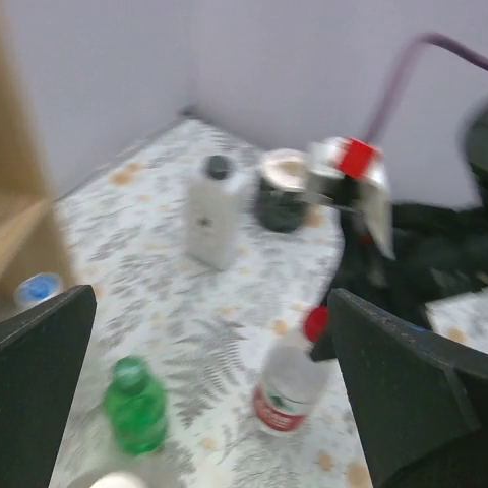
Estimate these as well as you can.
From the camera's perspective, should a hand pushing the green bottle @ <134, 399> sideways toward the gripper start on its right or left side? left
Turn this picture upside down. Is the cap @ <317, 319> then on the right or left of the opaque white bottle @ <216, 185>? left
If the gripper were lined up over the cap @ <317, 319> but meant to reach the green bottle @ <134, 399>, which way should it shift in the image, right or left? left
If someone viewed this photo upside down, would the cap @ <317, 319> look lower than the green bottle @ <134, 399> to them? yes
